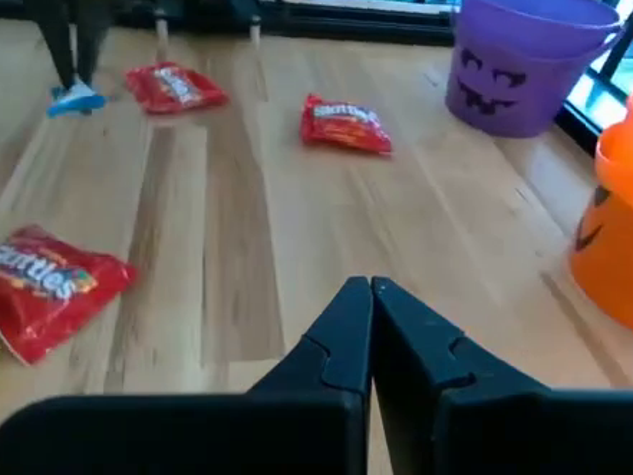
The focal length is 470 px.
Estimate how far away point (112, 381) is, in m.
0.222
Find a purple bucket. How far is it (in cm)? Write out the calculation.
Location: (511, 85)
Edges: (458, 19), (570, 89)
Apparent span = √((570 − 458)² + (89 − 19)²) = 132 px
Physical span ≈ 12.1 cm
Distance = focal length × physical span ÷ apparent span = 470 × 12.1 ÷ 132 = 43.1 cm
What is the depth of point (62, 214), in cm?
30.1
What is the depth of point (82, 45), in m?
0.315
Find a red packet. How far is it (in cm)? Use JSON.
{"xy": [42, 283], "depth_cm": 24.3}
